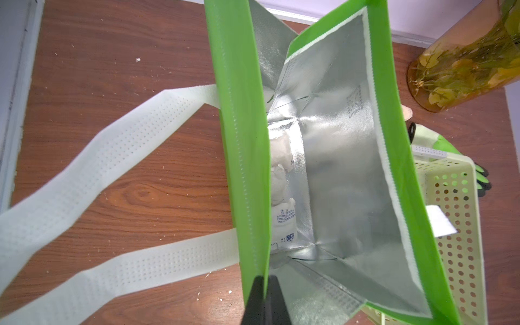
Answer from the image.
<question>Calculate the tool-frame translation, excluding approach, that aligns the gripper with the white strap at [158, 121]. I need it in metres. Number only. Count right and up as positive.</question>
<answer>[-0.063, 0.065]</answer>
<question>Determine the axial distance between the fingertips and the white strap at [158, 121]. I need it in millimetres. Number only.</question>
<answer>52</answer>
